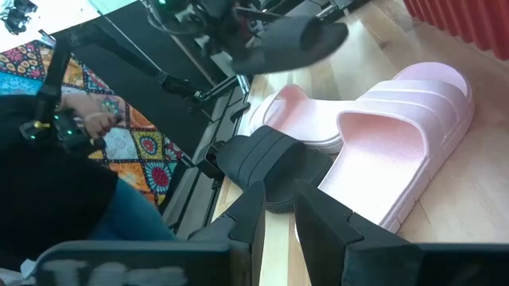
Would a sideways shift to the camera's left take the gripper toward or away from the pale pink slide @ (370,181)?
away from

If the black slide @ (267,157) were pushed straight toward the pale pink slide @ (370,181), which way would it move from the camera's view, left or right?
right

